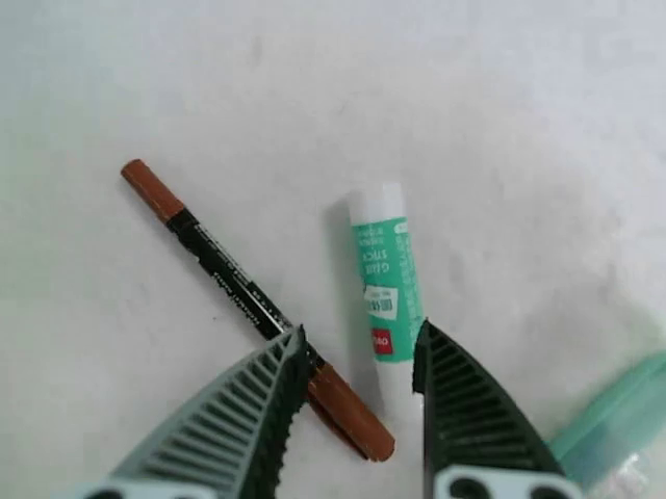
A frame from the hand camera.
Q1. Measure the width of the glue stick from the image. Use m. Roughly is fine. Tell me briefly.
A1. About 0.02 meters.

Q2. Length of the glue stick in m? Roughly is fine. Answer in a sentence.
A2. It's about 0.10 meters long.

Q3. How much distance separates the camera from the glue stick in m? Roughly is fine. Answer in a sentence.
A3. It's about 0.17 meters away.

